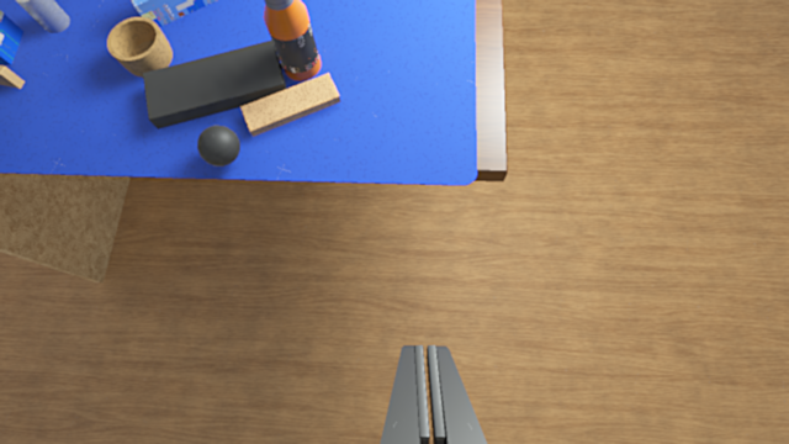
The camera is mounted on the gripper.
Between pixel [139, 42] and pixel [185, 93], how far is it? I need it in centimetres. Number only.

11.6

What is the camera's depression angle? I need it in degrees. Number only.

71

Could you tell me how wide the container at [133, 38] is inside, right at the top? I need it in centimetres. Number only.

5.1

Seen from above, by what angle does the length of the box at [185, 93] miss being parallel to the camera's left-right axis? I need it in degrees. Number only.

16

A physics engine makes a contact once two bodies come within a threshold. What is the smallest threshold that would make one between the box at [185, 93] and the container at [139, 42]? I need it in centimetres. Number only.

0.8

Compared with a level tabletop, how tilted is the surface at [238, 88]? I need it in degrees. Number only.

1

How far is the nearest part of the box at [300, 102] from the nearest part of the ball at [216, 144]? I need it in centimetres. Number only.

1.5

